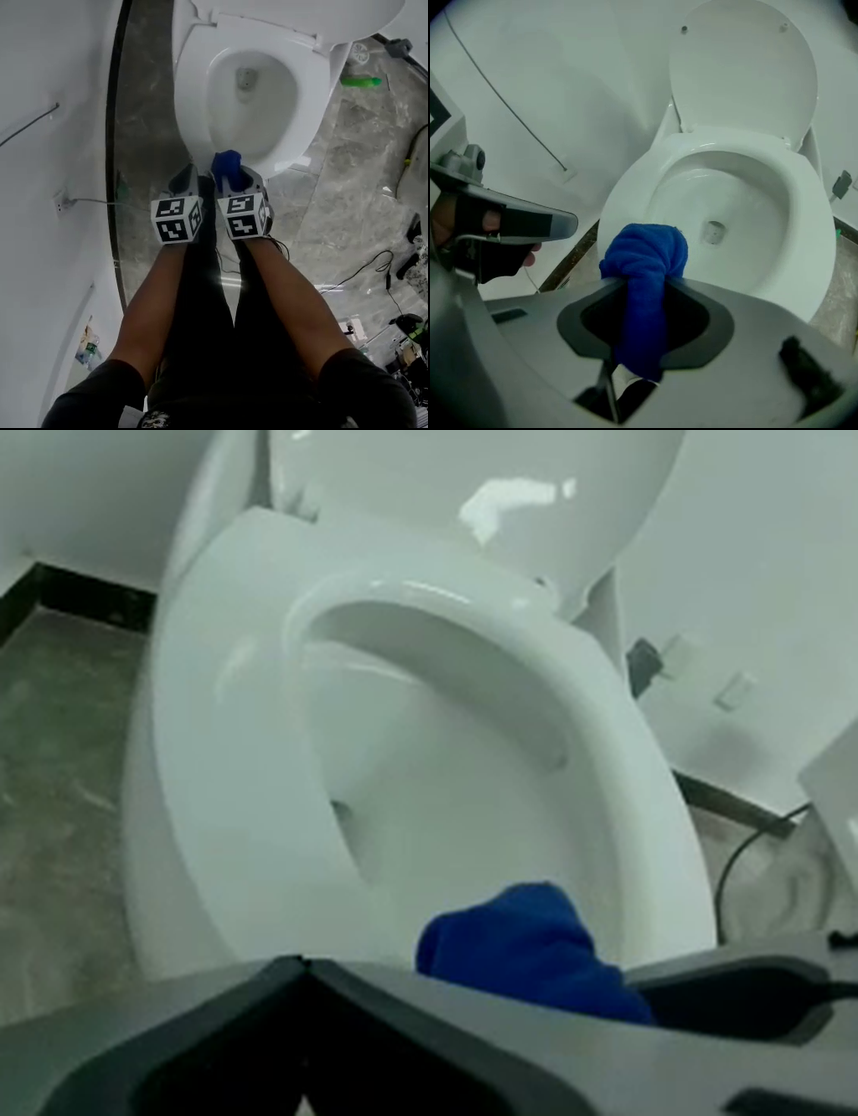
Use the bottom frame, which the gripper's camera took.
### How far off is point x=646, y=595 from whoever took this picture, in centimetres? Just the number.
87.7

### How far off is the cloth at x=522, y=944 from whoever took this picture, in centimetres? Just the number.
15.2

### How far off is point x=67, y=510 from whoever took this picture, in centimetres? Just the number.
54.4

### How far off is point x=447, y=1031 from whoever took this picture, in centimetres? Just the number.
7.9

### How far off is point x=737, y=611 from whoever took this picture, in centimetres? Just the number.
93.0

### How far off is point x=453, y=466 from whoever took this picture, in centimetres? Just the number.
37.1

